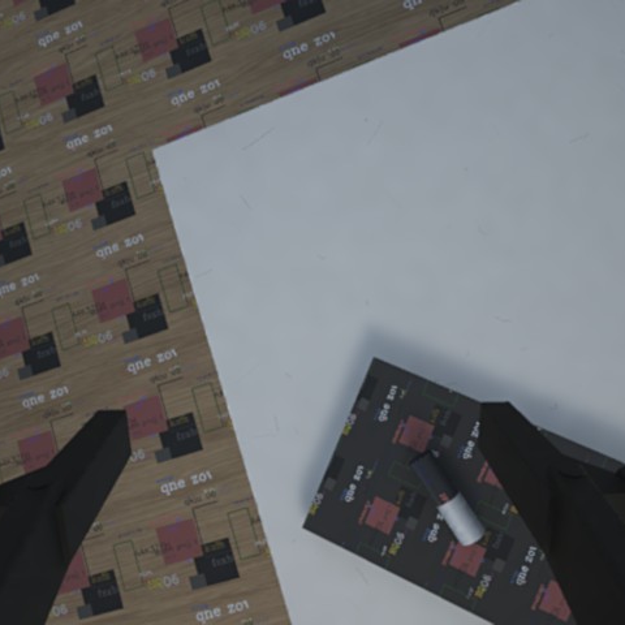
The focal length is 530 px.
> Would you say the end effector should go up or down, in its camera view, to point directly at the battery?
In the camera picture, the jaws need to travel toward the battery by going down.
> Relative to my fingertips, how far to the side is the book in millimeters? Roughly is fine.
Taken left-right from the claw, the book is located 84 mm right.
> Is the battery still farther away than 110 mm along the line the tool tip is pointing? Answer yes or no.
Yes.
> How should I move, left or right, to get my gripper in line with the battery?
To center on the battery, the arm must translate right.
